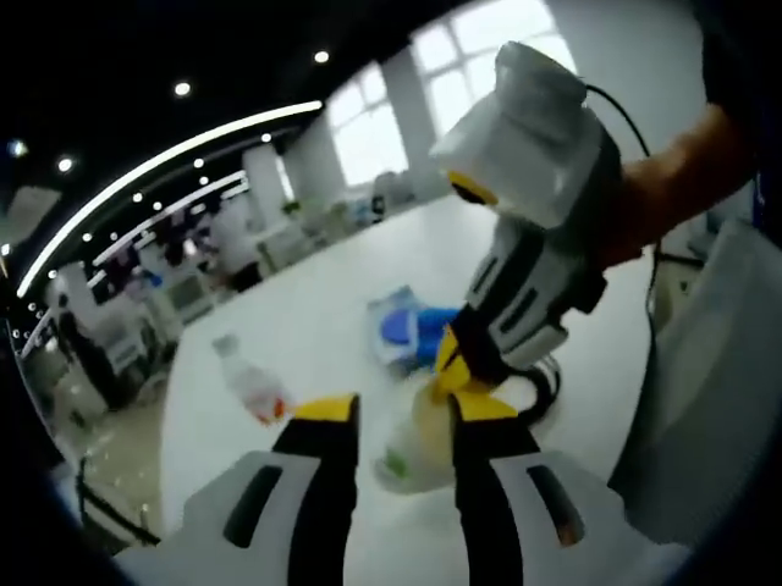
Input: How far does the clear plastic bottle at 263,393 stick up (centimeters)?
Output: Approx. 16 centimeters.
